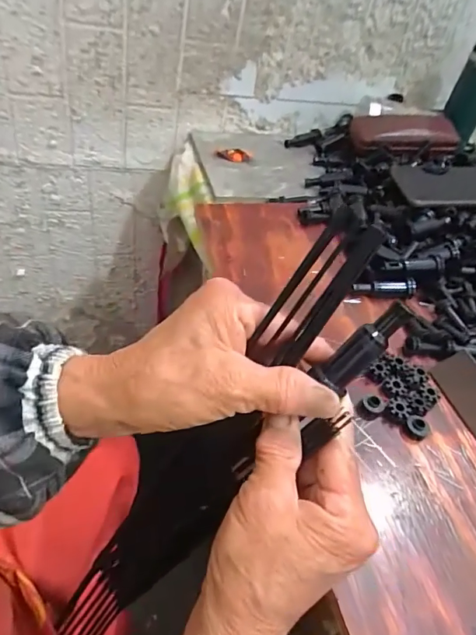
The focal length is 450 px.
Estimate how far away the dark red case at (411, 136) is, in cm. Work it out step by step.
Edges: (349, 136), (458, 133)
True size ≈ 15.9 cm
Size in pixels = √((458 − 349)² + (136 − 133)²) = 109 px
Distance from the camera = focal length × true size ÷ size in pixels = 450 × 15.9 ÷ 109 = 65.6 cm
